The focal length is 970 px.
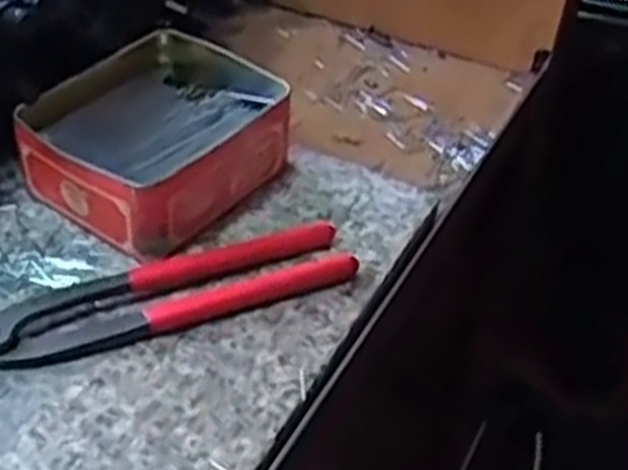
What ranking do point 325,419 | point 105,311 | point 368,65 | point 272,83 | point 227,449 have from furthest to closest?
point 325,419 > point 368,65 > point 272,83 > point 105,311 > point 227,449

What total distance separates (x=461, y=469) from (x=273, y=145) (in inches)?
24.35

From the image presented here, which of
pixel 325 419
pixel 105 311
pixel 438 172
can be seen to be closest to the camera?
pixel 105 311

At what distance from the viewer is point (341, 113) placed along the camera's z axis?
624 millimetres

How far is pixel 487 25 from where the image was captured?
65.8 centimetres

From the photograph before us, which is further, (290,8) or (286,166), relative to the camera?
(290,8)

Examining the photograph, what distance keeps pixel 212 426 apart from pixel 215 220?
136mm

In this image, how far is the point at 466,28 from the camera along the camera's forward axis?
671mm

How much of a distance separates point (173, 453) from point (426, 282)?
22.96 inches

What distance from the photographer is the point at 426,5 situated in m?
0.679

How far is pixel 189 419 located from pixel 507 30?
37.4 centimetres

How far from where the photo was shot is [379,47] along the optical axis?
68.5cm

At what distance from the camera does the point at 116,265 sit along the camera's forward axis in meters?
0.469

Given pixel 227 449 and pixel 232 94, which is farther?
pixel 232 94

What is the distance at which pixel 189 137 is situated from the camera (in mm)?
516

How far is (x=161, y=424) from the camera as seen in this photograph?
1.319 ft

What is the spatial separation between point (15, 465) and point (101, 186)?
13.7 centimetres

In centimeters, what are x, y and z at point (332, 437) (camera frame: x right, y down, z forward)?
(2.0, 21.3, 101.5)

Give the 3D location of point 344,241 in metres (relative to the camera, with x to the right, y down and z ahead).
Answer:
(0.015, 0.004, 0.493)

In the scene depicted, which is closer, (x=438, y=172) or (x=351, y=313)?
(x=351, y=313)

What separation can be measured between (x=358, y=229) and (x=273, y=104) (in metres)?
0.079

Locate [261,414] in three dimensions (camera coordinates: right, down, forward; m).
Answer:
(-0.022, 0.076, 0.409)

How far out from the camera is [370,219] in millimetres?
508
